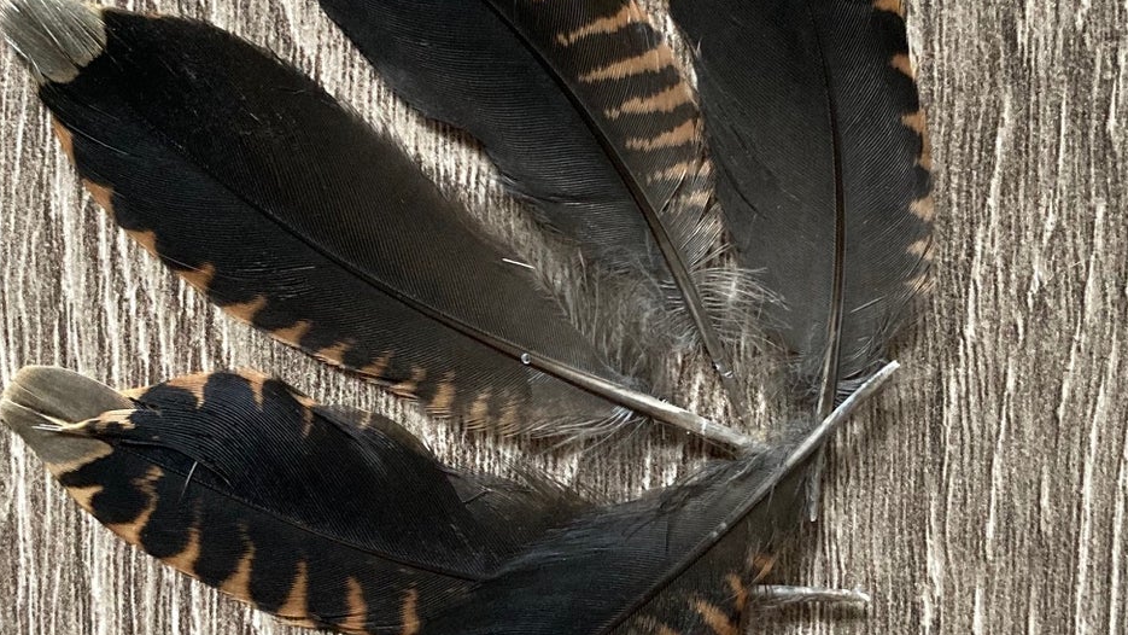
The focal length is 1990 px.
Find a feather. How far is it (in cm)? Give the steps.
Position in the image: (311, 222)
Edges: (3, 13), (730, 437)
Size in the image = √((730 - 3)² + (437 - 13)²) = 842 px
Actual size ≈ 7.9 cm
Depth = focal length × actual size / size in the image = 1990 × 7.9 / 842 = 18.7 cm
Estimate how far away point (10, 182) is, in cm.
19.2
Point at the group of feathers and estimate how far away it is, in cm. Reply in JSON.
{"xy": [463, 313], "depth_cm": 18.9}
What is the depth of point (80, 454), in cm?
18.7
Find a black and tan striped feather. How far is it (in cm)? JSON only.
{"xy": [789, 36], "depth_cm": 18.8}
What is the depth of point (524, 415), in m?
0.190
